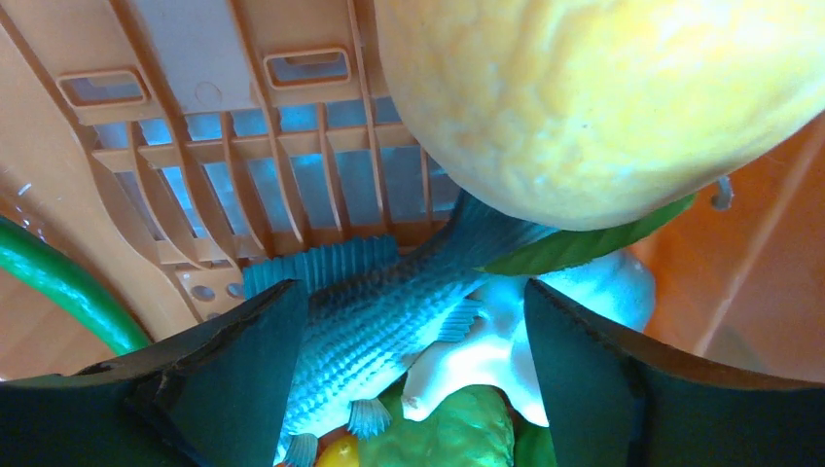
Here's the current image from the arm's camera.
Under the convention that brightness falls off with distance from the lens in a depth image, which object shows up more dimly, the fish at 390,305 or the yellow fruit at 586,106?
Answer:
the fish
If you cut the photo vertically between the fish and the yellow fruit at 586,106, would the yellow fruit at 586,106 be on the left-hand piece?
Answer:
no
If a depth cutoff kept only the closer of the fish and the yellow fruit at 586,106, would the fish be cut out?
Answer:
yes
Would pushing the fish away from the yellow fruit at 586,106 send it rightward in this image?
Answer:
no
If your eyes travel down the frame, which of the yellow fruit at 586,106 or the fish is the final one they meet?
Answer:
the fish
